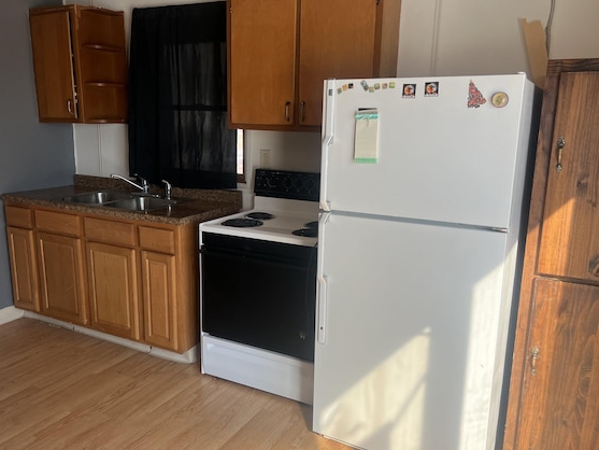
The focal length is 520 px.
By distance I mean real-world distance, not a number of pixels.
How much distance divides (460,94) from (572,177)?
0.52m

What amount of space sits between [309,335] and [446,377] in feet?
2.34

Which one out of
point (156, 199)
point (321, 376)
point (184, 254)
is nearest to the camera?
point (321, 376)

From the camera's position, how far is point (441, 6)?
8.40 feet

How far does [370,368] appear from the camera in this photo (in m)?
2.19

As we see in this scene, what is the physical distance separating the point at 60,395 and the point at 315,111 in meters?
1.98

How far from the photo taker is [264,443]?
234cm

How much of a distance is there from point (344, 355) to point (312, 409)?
1.66 feet

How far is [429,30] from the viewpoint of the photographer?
260 cm

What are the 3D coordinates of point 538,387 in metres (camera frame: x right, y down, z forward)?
(0.95, 0.65, 2.07)

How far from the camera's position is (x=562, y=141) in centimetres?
190

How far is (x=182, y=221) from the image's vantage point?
2766 mm

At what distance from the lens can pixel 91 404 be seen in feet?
8.55

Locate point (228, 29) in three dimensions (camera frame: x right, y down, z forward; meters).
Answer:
(-0.38, -1.03, 2.75)

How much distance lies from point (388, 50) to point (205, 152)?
1.32 m

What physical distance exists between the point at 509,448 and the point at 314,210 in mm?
1516

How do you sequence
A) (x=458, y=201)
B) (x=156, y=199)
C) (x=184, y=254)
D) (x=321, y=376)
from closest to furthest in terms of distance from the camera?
(x=458, y=201), (x=321, y=376), (x=184, y=254), (x=156, y=199)

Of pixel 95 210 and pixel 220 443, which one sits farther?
pixel 95 210

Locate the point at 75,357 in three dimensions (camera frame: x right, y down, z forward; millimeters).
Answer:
(-1353, 803, 3089)

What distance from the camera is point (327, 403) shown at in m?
2.33

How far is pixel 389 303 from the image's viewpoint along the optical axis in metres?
2.09

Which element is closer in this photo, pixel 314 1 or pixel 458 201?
pixel 458 201
